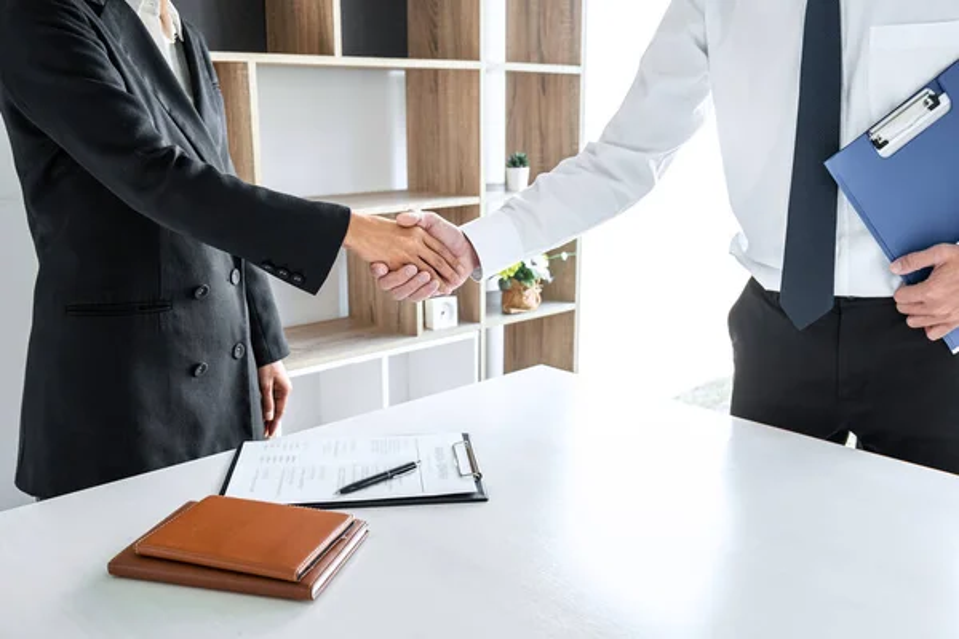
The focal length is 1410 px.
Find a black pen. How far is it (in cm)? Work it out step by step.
Location: (379, 478)
Edges: (338, 492), (417, 464)
Apparent size = √((417 − 338)² + (492 − 464)²) = 84 px
Actual size ≈ 9.5 cm
Distance = focal length × actual size ÷ apparent size = 1410 × 9.5 ÷ 84 = 159.5 cm
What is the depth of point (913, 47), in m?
1.779
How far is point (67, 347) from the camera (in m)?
1.890
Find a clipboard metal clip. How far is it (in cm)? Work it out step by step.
Location: (908, 122)
Edges: (875, 147), (947, 95)
Apparent size = √((947 − 875)² + (147 − 95)²) = 89 px
Actual size ≈ 10.8 cm
Distance = focal length × actual size ÷ apparent size = 1410 × 10.8 ÷ 89 = 171.1 cm
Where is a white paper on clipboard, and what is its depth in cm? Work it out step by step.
Location: (352, 465)
Edges: (230, 475), (473, 459)
Apparent size = √((473 − 230)² + (475 − 459)²) = 244 px
Actual size ≈ 28.0 cm
Distance = focal length × actual size ÷ apparent size = 1410 × 28.0 ÷ 244 = 161.8 cm
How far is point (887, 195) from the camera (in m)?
1.726
